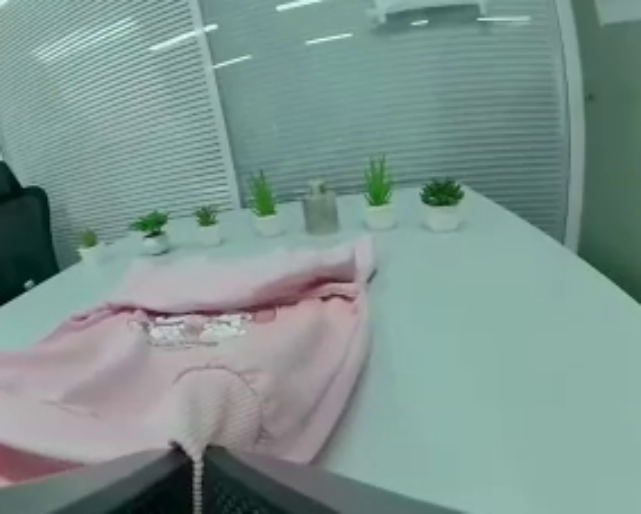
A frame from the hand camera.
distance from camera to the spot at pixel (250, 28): 38.1 inches
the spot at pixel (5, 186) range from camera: 37.7 inches
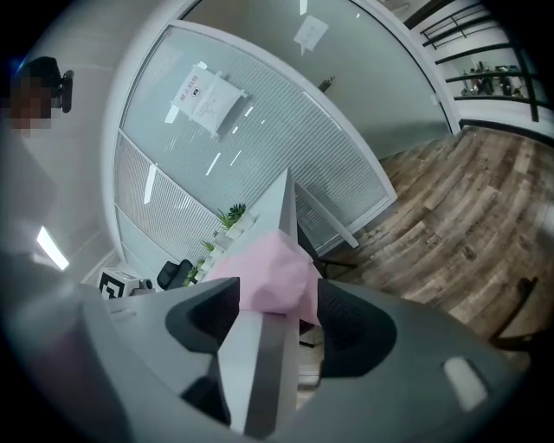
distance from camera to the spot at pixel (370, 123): 36.9 inches
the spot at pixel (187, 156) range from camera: 32.1 inches
